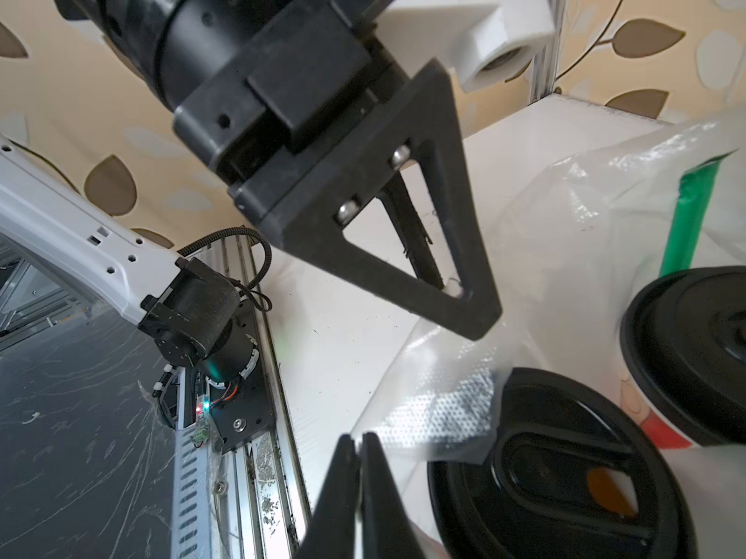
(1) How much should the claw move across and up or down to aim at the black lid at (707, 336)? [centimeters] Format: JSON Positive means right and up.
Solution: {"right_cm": 14.0, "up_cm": 1.1}
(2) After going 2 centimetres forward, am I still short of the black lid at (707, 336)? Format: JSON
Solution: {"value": true}
